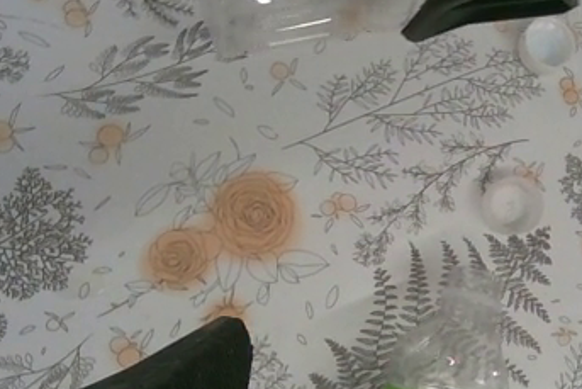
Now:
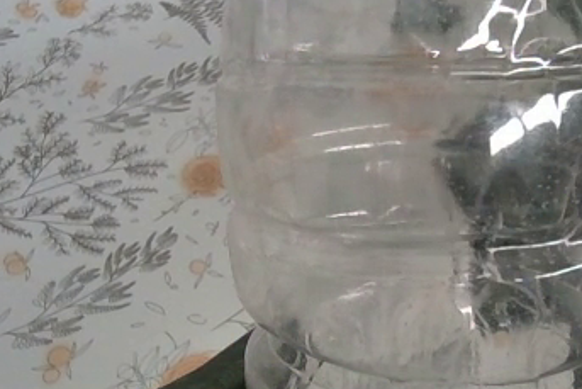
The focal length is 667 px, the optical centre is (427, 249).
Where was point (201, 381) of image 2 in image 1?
on the gripper
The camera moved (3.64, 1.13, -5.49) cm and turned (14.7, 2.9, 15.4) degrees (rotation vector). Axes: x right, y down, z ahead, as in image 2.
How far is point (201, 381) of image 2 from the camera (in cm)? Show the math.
Match in image 1: it moves with the camera, so can't triangulate
Depth by eye ≈ 10.5 cm
